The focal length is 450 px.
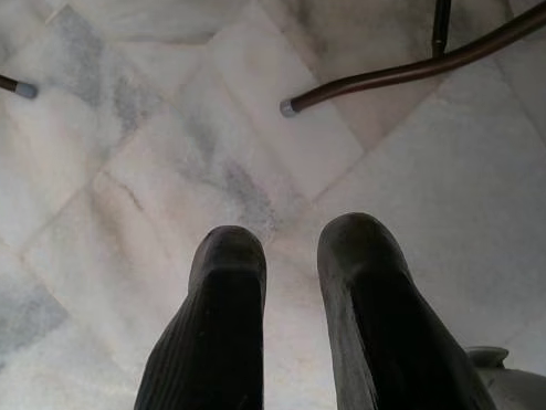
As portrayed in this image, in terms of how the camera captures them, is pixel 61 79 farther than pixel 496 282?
Yes

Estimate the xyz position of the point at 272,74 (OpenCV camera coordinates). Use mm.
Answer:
(-3, -204, 717)

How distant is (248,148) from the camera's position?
0.716 meters

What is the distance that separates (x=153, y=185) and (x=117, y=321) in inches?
8.79

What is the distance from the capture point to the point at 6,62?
79.5cm

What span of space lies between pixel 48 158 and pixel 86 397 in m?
0.396

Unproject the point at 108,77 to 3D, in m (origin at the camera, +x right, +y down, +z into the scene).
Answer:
(-0.275, -0.212, 0.754)

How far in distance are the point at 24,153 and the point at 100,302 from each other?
0.290 meters

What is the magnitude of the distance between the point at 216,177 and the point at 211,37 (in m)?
0.229

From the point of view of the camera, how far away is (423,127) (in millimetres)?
712

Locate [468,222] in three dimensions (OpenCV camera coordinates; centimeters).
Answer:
(28.6, 2.6, 67.5)

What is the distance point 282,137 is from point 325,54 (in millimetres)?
142

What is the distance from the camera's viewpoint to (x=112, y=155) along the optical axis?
736 millimetres

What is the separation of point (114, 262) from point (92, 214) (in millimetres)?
87

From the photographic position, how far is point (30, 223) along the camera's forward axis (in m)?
0.742

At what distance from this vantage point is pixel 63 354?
27.80 inches

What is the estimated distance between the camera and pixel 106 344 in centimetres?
70.1

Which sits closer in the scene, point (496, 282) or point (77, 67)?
point (496, 282)

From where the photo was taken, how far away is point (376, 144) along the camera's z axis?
0.703 meters

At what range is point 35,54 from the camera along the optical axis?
78.7 centimetres
